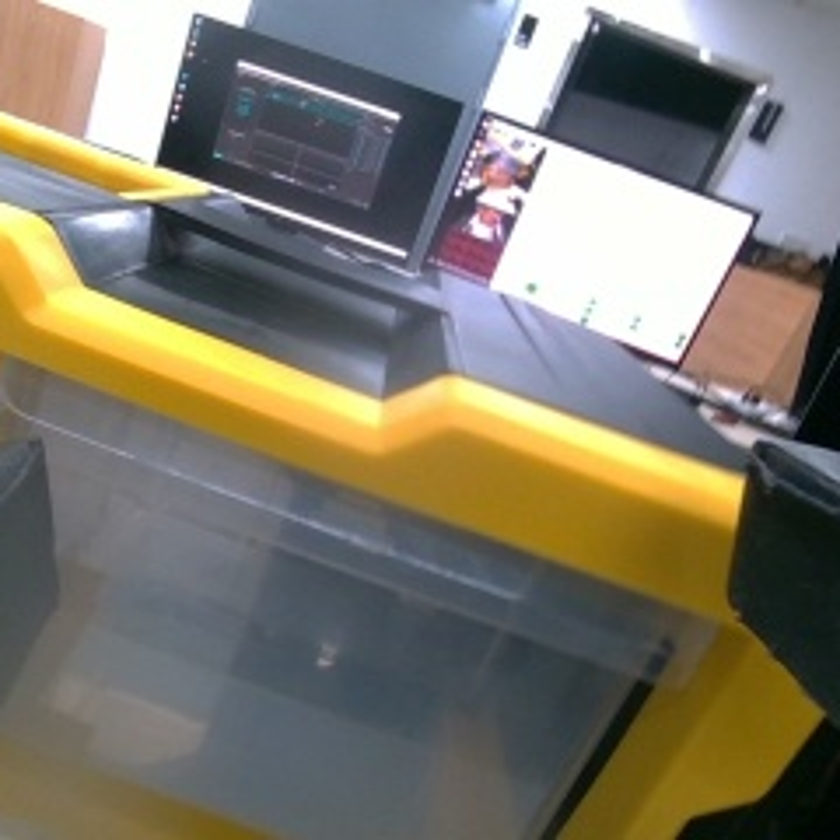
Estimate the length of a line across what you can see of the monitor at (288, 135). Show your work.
Actual size: about 56.8 cm
Edge pixels: (171, 96), (436, 186)
Apparent size = sqrt((436 - 171)^2 + (186 - 96)^2) = 280 px
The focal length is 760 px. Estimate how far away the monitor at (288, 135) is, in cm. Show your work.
Distance = focal length * actual size / apparent size = 760 * 56.8 / 280 = 154.2 cm
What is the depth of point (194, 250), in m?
0.170
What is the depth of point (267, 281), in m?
0.167
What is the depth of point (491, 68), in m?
3.468
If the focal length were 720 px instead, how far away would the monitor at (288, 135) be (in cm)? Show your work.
Distance = focal length * actual size / apparent size = 720 * 56.8 / 280 = 146.1 cm
